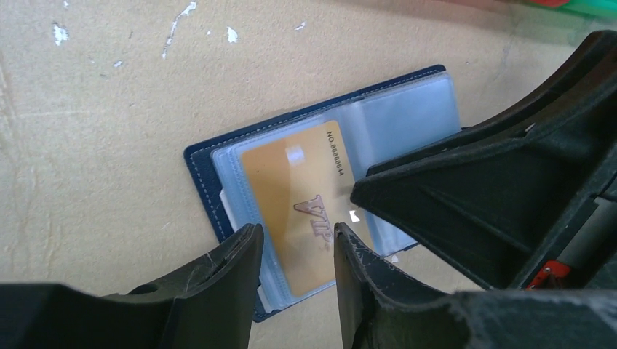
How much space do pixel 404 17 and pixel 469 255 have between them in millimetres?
140

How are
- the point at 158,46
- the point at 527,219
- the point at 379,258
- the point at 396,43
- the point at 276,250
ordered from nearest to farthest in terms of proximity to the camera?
1. the point at 379,258
2. the point at 527,219
3. the point at 158,46
4. the point at 276,250
5. the point at 396,43

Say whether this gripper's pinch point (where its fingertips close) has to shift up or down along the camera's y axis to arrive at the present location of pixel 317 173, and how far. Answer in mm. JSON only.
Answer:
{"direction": "up", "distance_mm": 27}

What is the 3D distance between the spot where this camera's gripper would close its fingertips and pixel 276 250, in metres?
0.025

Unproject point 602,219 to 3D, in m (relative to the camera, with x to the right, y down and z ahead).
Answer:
(0.097, 0.014, 0.103)

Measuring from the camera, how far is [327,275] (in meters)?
0.181

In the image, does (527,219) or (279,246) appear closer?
(527,219)

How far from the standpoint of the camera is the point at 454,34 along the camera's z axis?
7.91 inches

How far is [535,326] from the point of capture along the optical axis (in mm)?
30

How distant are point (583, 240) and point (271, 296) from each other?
0.461ft

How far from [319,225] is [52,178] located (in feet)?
0.413

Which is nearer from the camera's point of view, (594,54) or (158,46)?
(594,54)

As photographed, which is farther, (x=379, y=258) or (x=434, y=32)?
(x=434, y=32)

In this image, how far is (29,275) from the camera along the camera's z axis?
137 mm

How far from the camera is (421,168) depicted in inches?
5.36

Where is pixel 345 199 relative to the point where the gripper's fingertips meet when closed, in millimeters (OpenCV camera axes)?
(25, -13, 26)

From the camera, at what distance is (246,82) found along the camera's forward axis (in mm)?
159

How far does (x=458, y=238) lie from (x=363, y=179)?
50mm

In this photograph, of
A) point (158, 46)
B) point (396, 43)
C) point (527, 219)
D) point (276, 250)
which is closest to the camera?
point (527, 219)

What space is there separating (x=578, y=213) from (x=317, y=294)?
134 millimetres

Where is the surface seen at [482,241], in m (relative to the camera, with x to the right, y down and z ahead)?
(0.072, 0.027, 0.132)

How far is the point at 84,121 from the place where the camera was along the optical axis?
0.137m

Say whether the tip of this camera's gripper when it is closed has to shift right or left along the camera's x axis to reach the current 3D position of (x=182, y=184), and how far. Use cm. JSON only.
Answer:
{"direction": "left", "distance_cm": 5.7}

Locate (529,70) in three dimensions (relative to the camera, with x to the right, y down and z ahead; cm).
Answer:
(15.9, -7.9, 22.8)

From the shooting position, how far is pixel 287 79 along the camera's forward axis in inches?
6.55

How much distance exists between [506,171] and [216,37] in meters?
0.142

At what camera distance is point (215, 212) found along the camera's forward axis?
0.159 m
